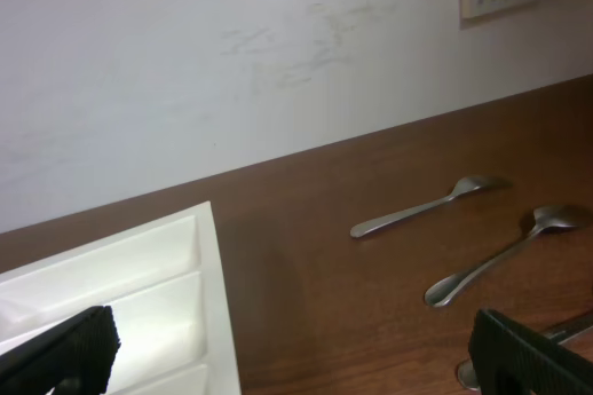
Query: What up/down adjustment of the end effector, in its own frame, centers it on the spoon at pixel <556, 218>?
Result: 9.6 centimeters down
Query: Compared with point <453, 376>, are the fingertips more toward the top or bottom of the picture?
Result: Top
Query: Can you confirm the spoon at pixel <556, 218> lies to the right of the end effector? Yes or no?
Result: Yes
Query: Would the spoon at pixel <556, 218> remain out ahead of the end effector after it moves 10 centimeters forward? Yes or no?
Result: Yes
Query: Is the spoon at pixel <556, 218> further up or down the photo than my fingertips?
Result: Up
